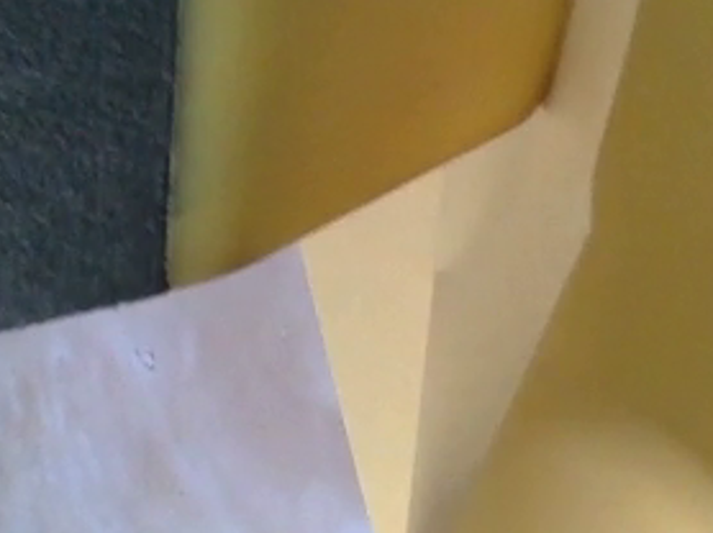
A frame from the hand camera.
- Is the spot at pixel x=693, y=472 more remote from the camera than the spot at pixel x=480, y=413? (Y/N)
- N
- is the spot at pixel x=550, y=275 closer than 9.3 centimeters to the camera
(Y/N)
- N
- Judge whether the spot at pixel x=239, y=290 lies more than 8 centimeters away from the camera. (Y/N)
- Y
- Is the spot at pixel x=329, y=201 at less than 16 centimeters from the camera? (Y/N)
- Y
